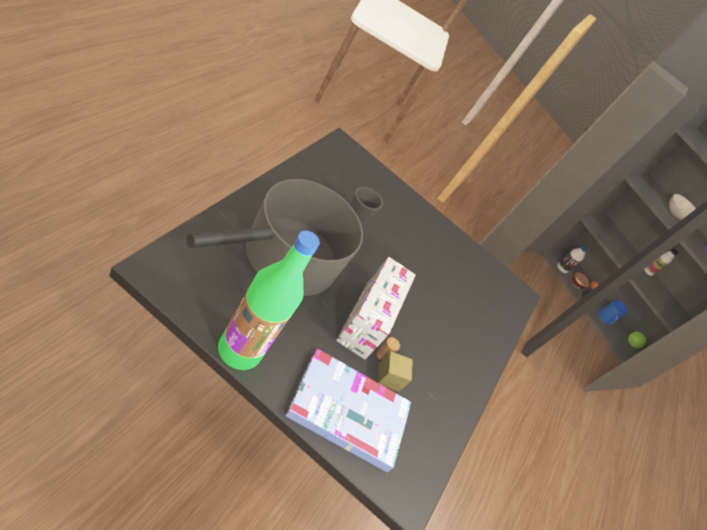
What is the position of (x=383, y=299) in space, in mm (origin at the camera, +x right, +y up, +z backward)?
(54, -63, -1087)

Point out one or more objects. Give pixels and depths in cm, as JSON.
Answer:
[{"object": "box", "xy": [376, 308], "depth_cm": 106.6}, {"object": "cube", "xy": [395, 371], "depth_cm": 106.2}, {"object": "bottle", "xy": [267, 306], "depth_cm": 85.0}, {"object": "book", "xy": [350, 411], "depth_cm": 99.7}]

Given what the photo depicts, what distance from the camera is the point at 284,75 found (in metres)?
2.837

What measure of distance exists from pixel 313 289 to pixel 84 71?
1.659 metres

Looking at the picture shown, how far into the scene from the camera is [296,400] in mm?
963

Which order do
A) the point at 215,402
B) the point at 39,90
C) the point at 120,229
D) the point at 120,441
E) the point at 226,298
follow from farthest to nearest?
1. the point at 39,90
2. the point at 120,229
3. the point at 215,402
4. the point at 120,441
5. the point at 226,298

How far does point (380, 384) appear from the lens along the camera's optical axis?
1086mm

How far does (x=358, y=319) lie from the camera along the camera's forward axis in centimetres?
104.7

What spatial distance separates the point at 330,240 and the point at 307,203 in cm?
9.3

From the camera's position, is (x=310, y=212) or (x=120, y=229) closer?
(x=310, y=212)

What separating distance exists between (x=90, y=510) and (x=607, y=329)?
2.261 metres

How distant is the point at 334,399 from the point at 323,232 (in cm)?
38.4

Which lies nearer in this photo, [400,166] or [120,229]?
[120,229]

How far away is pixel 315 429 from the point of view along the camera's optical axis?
0.963 meters

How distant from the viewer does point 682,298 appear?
261.1 cm

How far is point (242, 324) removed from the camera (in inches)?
35.44

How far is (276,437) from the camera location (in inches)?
66.76

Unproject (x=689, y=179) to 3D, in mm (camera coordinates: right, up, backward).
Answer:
(1433, 363, -2520)
